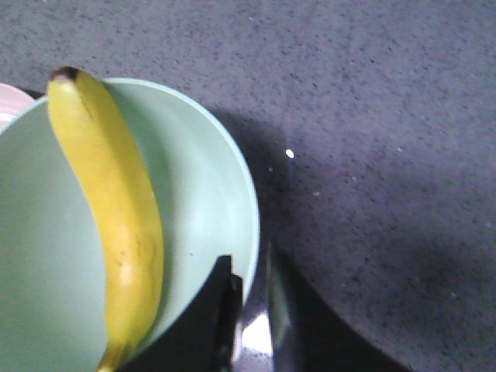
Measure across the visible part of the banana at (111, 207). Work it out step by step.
Real size ≈ 17.5 cm
Edge pixels: (87, 73), (137, 344)
Size in the image = sqrt((137 - 87)^2 + (344 - 73)^2) = 276 px
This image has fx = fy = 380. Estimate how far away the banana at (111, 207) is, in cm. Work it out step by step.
Distance from the camera = focal length * real size / size in the image = 380 * 17.5 / 276 = 24.1 cm
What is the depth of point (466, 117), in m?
0.291
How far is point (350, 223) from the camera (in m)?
0.288
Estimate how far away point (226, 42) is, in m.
0.342
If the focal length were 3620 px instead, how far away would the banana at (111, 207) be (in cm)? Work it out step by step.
Distance from the camera = focal length * real size / size in the image = 3620 * 17.5 / 276 = 229.5 cm
